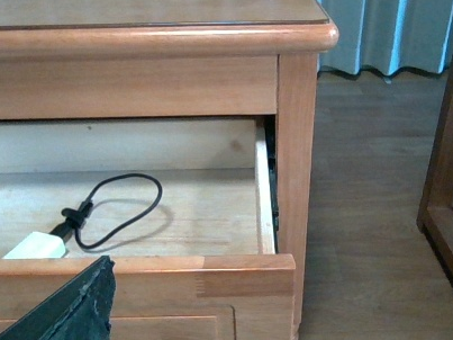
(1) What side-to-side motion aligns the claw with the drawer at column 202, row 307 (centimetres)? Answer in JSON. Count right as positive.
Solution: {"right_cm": -4.0}
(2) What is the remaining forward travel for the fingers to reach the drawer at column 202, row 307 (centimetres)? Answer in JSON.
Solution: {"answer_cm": 12.5}
